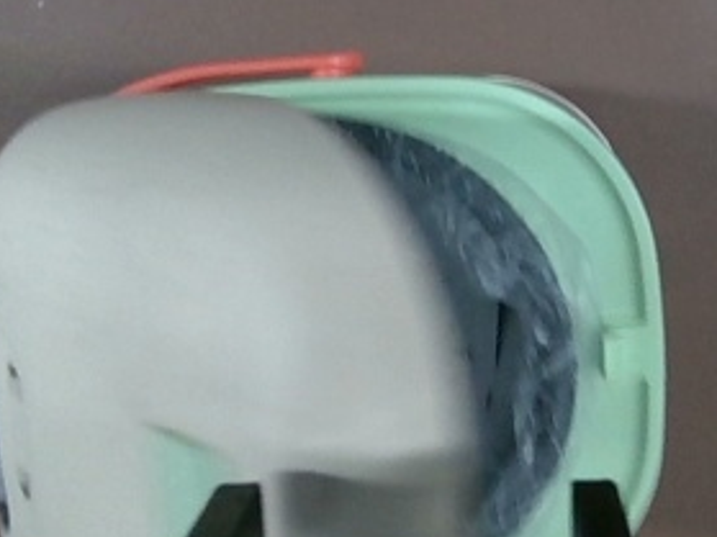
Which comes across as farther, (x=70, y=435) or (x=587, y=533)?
(x=70, y=435)

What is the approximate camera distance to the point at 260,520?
151mm

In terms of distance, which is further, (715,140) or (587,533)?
(715,140)

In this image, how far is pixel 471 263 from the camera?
0.263 m

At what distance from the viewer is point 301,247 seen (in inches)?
6.69

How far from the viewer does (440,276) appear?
0.825 ft

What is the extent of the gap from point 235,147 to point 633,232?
132 mm

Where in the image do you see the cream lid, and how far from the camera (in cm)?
[196,289], 17.2 cm

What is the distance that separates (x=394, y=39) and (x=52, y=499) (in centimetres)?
28.1

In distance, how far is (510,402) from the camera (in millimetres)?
267

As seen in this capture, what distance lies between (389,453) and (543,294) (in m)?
0.106

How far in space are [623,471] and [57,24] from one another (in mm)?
332

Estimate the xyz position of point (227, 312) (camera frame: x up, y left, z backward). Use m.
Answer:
(-0.007, 0.021, -0.170)

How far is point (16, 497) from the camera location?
21.5 centimetres

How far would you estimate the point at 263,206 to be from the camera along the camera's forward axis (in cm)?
17.2

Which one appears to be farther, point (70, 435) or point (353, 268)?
point (70, 435)

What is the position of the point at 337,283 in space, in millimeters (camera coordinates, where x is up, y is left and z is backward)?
(-2, 3, -169)

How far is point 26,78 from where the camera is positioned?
1.558 ft

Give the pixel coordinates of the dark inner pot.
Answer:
(515, 343)
